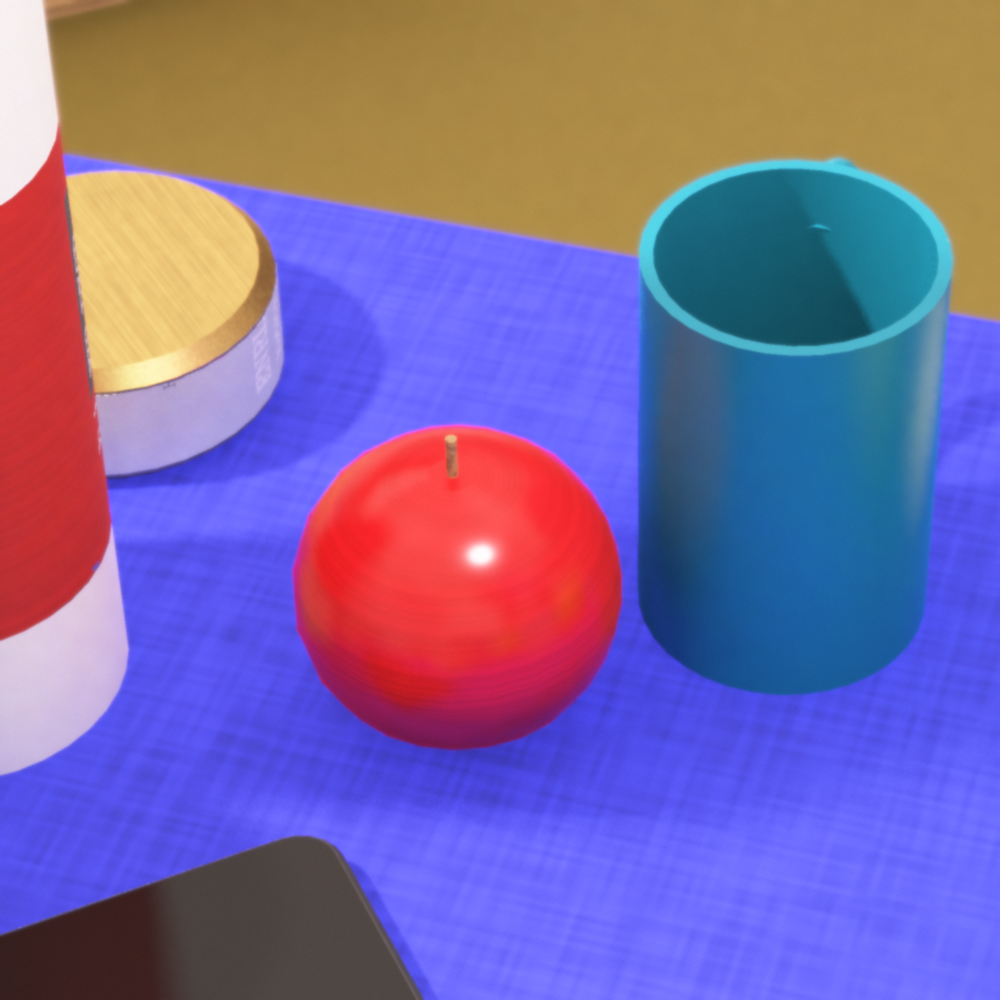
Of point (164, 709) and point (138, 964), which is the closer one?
point (138, 964)

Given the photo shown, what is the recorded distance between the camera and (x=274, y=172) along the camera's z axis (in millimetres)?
2315

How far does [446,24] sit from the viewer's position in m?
2.434

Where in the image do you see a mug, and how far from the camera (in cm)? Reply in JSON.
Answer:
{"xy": [789, 435], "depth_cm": 74.7}

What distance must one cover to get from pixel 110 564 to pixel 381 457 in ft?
0.222

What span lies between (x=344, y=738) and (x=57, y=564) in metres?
0.079

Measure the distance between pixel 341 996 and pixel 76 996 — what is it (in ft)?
0.179

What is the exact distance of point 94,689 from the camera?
792 mm

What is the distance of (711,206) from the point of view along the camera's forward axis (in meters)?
0.780

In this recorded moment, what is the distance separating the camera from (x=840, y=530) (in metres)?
0.767

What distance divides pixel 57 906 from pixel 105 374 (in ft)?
0.457

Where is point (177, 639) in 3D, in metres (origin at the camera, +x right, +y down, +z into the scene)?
(-0.074, 0.032, 0.817)

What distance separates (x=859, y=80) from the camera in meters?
2.375

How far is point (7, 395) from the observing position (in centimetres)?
72.2

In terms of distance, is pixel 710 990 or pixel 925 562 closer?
pixel 710 990

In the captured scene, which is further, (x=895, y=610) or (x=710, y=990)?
(x=895, y=610)

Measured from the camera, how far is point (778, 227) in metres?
0.790

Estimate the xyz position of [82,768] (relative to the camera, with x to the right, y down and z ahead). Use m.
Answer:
(-0.093, 0.060, 0.788)
